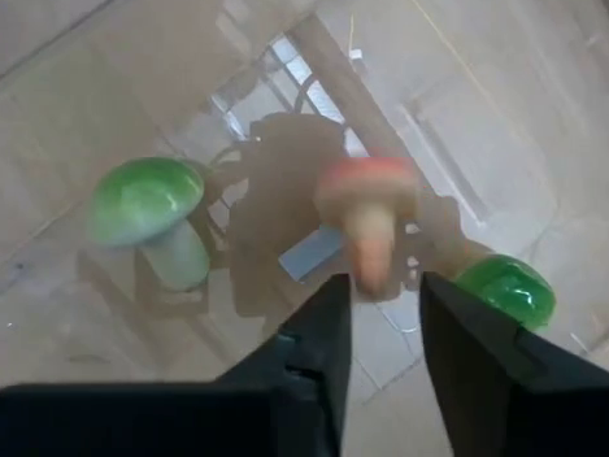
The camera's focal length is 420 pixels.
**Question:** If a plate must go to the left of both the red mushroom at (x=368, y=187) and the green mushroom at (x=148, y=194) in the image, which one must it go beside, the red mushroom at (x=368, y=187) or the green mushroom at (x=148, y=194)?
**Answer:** The green mushroom

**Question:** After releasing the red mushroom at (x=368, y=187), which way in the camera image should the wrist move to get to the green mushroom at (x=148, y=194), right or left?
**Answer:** Left

